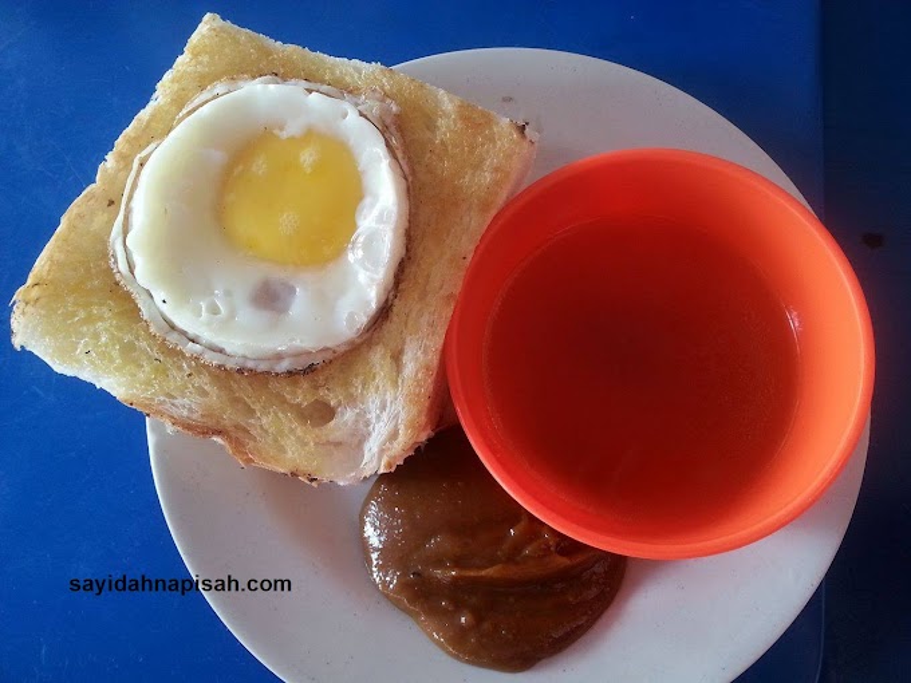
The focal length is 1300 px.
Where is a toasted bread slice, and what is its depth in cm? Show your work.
Location: (342, 389)
Edge pixels: (64, 372), (531, 160)
Apparent span = sqrt((531 - 64)**2 + (372 - 160)**2) = 513 px
Actual span ~ 14.0 cm
Distance = focal length * actual span / apparent span = 1300 * 14.0 / 513 = 35.5 cm
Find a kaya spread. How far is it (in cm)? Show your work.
Location: (478, 560)
Edge pixels: (374, 485), (583, 632)
Apparent span = sqrt((583 - 374)**2 + (632 - 485)**2) = 256 px
Actual span ~ 7.2 cm
Distance = focal length * actual span / apparent span = 1300 * 7.2 / 256 = 36.6 cm
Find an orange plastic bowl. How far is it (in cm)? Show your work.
Location: (659, 355)
Edge pixels: (466, 283), (860, 427)
Apparent span = sqrt((860 - 466)**2 + (427 - 283)**2) = 419 px
Actual span ~ 11.8 cm
Distance = focal length * actual span / apparent span = 1300 * 11.8 / 419 = 36.6 cm
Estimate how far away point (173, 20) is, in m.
0.43
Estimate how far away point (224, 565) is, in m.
0.37
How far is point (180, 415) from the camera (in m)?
0.36
